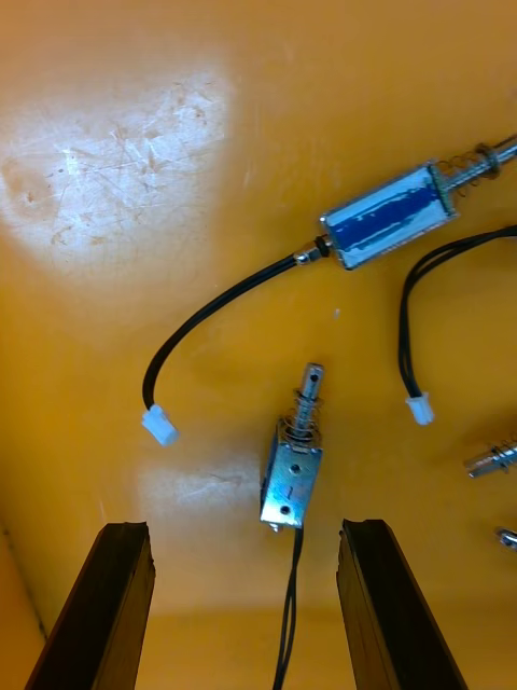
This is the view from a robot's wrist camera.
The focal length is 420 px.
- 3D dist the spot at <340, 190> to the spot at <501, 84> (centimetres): 5
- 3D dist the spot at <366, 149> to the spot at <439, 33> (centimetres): 3
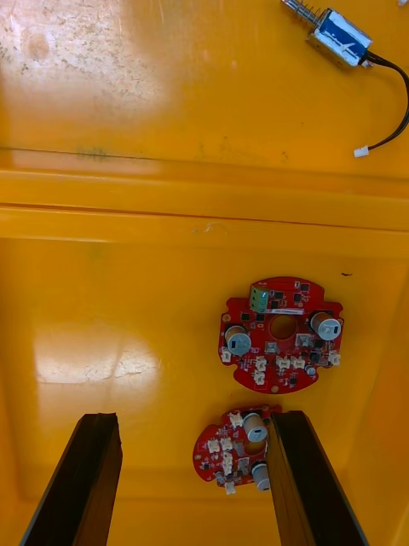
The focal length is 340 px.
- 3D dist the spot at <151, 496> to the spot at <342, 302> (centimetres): 25
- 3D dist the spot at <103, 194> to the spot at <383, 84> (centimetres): 18
